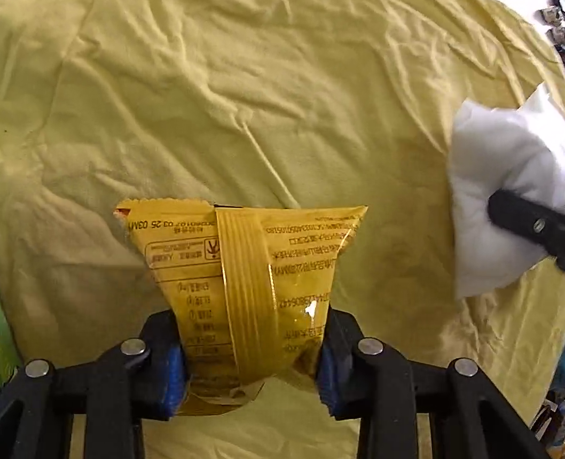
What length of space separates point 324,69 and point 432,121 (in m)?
0.070

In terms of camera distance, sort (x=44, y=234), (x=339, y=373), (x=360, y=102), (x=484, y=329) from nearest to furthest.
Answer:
(x=339, y=373) < (x=44, y=234) < (x=360, y=102) < (x=484, y=329)

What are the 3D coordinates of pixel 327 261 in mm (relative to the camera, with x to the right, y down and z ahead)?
(12, 8, 85)

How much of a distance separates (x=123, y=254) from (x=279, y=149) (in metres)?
0.088

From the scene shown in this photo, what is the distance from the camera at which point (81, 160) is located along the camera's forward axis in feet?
0.420

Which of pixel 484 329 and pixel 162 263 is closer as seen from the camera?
pixel 162 263

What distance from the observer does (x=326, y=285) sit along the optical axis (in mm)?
84

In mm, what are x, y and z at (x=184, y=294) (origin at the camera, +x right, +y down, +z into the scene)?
(-24, 16, 77)

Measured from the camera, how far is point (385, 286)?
7.10 inches

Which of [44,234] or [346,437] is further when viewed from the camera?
[346,437]

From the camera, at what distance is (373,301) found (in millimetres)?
180

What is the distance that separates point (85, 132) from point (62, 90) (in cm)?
2.6

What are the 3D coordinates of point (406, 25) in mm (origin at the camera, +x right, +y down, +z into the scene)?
(77, -116, 158)

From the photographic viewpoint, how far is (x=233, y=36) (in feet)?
0.457

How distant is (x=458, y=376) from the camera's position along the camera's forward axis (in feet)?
0.213

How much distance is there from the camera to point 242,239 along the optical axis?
0.265 ft

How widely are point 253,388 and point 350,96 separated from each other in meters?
0.139

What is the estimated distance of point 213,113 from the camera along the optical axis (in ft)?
0.459

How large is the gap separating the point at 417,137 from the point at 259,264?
13.5cm

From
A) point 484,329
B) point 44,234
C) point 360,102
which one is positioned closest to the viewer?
point 44,234

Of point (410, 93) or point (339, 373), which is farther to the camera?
point (410, 93)

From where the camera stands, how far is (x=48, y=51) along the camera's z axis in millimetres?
113
